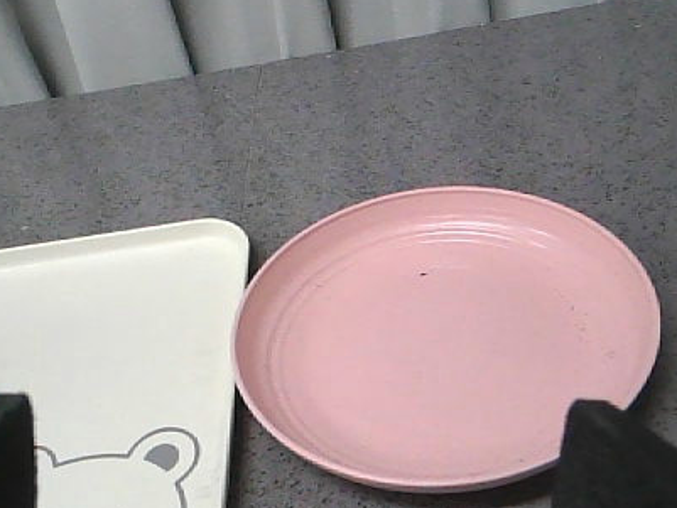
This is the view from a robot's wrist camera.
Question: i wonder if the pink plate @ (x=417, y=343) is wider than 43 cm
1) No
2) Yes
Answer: 1) No

